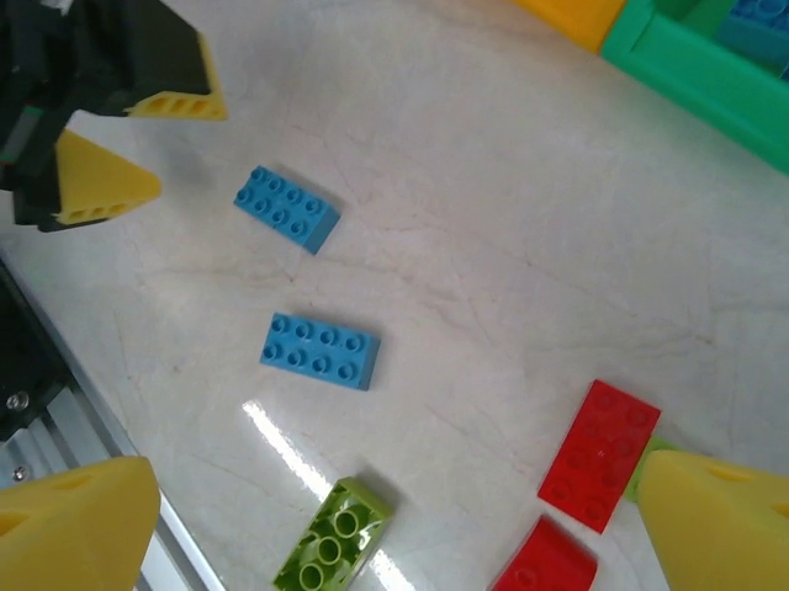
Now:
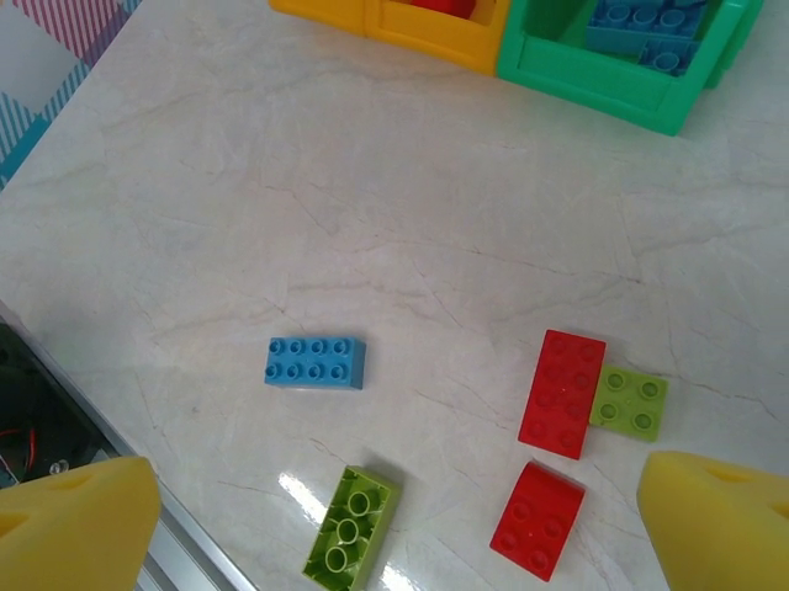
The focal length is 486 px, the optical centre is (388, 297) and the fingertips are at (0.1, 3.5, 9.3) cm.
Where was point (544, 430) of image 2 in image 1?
[569, 492]
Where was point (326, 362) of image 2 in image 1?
[333, 356]
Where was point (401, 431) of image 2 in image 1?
[404, 447]
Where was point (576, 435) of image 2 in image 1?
[605, 507]
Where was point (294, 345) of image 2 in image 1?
[300, 328]
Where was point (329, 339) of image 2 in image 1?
[342, 330]
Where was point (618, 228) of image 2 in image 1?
[699, 273]
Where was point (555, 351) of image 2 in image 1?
[600, 406]
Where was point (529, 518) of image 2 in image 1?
[534, 586]
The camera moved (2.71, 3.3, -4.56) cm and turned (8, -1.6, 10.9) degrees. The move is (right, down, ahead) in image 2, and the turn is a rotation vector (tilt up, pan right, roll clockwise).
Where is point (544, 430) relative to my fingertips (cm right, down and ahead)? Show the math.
Same point in image 1: (569, 492)
Lens distortion: small
Corrected for the turn = (569, 492) rotated by (-8, 1.6, -10.9) degrees = (640, 535)
Parallax in y = 535 - 430 = 105 px
Pixels from centre = 535 - 297 = 238 px
Depth = (focal length * move down - pixels from centre * move ahead) / parallax = (486 * 3.3 - 238 * (-4.56)) / 105 = (1603.8 - (-1085.28)) / 105 = 2689.08 / 105 = 25.6 cm
Right of the camera = (x - centre x) * depth / focal length = (544 - 388) * 25.6 / 486 = 8.2 cm
Down from the camera = (y - centre y) * depth / focal length = (430 - 297) * 25.6 / 486 = 7.0 cm
From the fingertips = (right, down, depth) - fingertips = (8.2, 7.0, 25.6) - (0.1, 3.5, 9.3) = (8.1, 3.5, 16.3) cm
Between the fingers? no
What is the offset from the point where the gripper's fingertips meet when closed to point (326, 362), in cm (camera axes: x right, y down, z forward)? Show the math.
Same point in image 1: (333, 356)
Lens distortion: small
Corrected for the turn = (333, 356) rotated by (-8, 1.6, -10.9) degrees = (364, 434)
Parallax in y = 434 - 362 = 72 px
Pixels from centre = 434 - 297 = 137 px
Depth = (focal length * move down - pixels from centre * move ahead) / parallax = (486 * 3.3 - 137 * (-4.56)) / 72 = (1603.8 - (-624.72)) / 72 = 2228.52 / 72 = 31.0 cm
Right of the camera = (x - centre x) * depth / focal length = (326 - 388) * 31.0 / 486 = -4.0 cm
Down from the camera = (y - centre y) * depth / focal length = (362 - 297) * 31.0 / 486 = 4.1 cm
From the fingertips = (right, down, depth) - fingertips = (-4.0, 4.1, 31.0) - (0.1, 3.5, 9.3) = (-4.1, 0.6, 21.7) cm
Between the fingers? no
